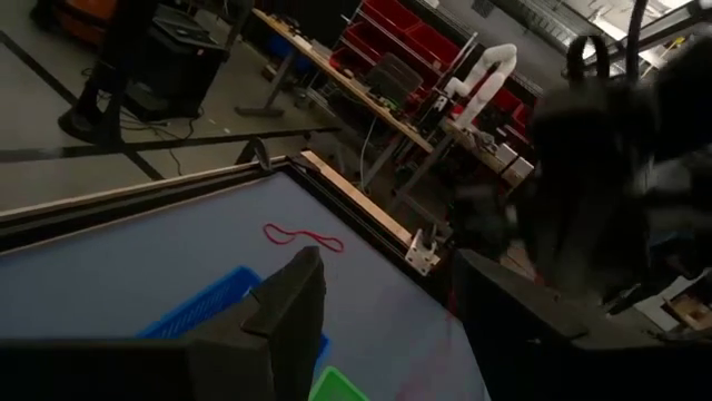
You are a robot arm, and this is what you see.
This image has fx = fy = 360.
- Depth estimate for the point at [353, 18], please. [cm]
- The camera is 358.3 cm from the point at [353, 18].
